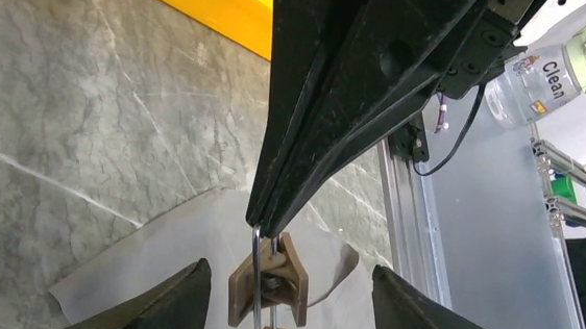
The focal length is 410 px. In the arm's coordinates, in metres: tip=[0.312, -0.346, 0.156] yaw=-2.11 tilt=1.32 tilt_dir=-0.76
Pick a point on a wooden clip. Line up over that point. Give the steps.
Wooden clip: at (284, 274)
Spot straight below the gripper: (291, 273)
Error right in the image ≈ -0.002 m
Error up in the image ≈ -0.001 m
Image right, in the arm's axes = (cos(yaw), sin(yaw)) = (cos(-2.11), sin(-2.11)) = (-0.513, -0.858)
Image up, in the arm's axes = (-sin(yaw), cos(yaw)) = (0.858, -0.513)
Move = error right × image right + error up × image up = -0.002 × (-0.513, -0.858) + (-0.001) × (0.858, -0.513) = (0.000, 0.002) m
New position = tip + move = (0.312, -0.346) + (0.000, 0.002) = (0.312, -0.344) m
Length of the move = √(0.000² + 0.002²) = 0.002 m
Lined up to begin with (within 0.02 m)? 0.002 < 0.02, so yes
